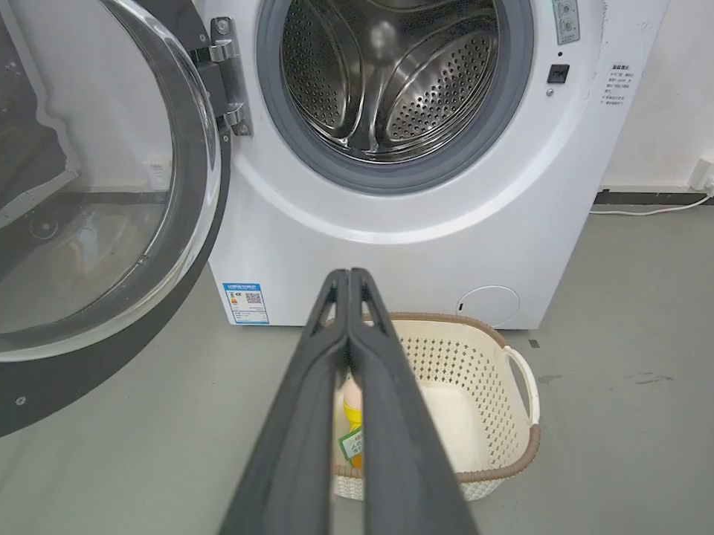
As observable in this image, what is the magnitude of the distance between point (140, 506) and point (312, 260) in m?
0.435

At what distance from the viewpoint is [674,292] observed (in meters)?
0.814

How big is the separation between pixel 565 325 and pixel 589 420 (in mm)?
214

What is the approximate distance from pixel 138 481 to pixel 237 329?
30.6 centimetres

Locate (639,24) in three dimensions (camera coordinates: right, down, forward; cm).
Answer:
(31.8, -27.4, 38.1)

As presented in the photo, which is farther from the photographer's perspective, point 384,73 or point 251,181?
point 384,73

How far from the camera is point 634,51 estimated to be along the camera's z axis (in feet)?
1.306

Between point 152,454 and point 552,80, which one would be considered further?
point 152,454

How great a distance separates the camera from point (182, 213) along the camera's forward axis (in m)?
0.379

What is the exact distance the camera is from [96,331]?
281mm

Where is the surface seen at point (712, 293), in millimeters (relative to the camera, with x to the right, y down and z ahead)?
(822, 62, 805)

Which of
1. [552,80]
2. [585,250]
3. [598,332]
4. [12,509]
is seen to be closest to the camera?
[552,80]

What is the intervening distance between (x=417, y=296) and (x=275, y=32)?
0.456 m

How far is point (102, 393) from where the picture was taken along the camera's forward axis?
649 millimetres

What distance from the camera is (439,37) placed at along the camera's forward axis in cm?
72.7

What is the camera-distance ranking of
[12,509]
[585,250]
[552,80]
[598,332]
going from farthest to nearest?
[585,250] → [598,332] → [12,509] → [552,80]

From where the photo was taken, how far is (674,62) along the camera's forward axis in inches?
33.77

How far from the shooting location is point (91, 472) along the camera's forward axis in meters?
0.547

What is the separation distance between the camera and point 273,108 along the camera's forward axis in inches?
18.84

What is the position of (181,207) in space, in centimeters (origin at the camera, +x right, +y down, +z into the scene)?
(-18.6, -6.3, 38.0)

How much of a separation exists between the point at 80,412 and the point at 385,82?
873 mm

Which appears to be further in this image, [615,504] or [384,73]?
[384,73]

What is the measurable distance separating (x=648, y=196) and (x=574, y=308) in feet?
1.975
